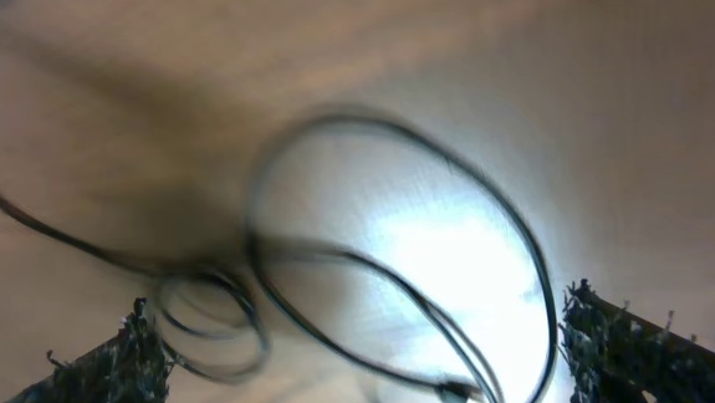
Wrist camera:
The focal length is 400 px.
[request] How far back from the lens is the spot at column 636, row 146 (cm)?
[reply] 20.4
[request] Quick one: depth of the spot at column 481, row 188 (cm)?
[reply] 22.8
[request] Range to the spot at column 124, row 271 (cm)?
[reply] 31.7
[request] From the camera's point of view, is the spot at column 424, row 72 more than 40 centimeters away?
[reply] No
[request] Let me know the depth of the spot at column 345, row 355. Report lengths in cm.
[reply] 29.5
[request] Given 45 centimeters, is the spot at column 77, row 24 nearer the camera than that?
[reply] Yes
